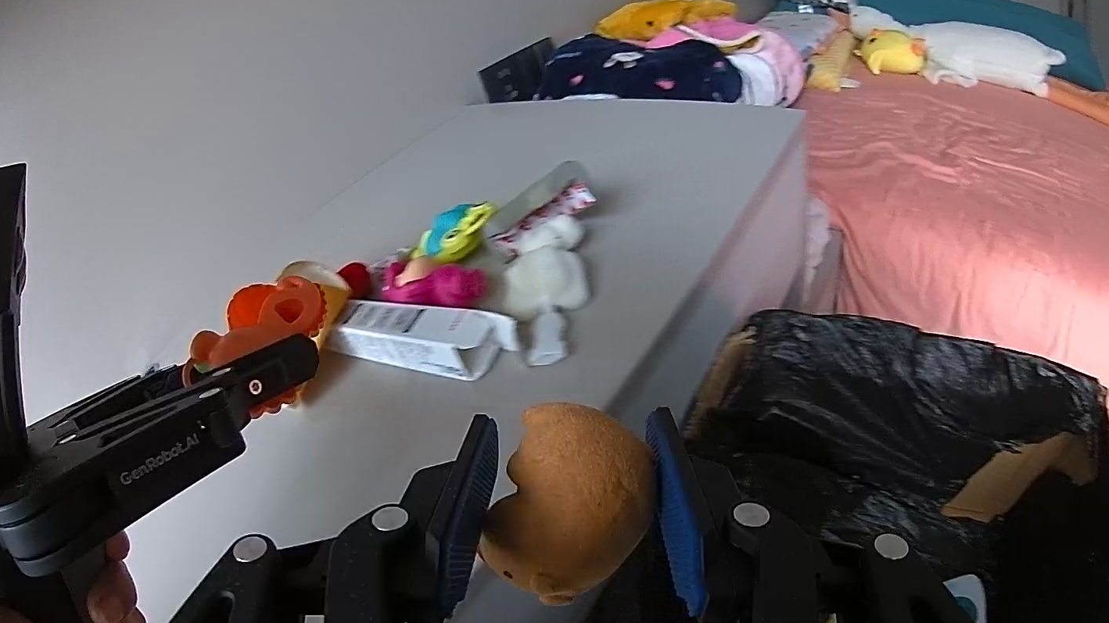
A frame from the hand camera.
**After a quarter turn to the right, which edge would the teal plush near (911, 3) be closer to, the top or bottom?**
bottom

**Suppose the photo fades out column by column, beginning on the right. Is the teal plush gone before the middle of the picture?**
yes

